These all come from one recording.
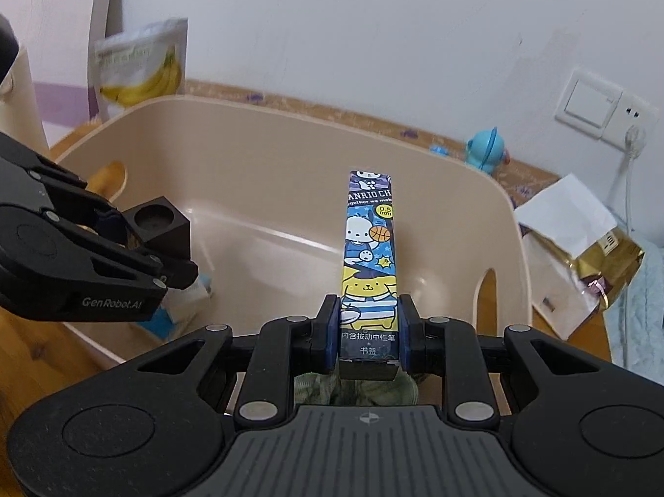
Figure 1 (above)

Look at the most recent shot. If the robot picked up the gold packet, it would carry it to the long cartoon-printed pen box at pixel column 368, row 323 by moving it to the left in the frame.
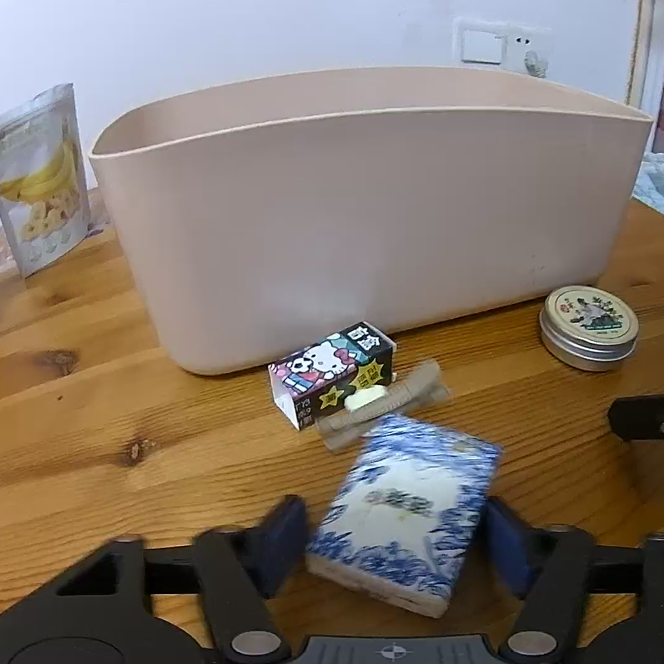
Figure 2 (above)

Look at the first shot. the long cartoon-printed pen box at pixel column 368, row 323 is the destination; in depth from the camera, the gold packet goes closer
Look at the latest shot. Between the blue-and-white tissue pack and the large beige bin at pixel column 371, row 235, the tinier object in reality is the blue-and-white tissue pack.
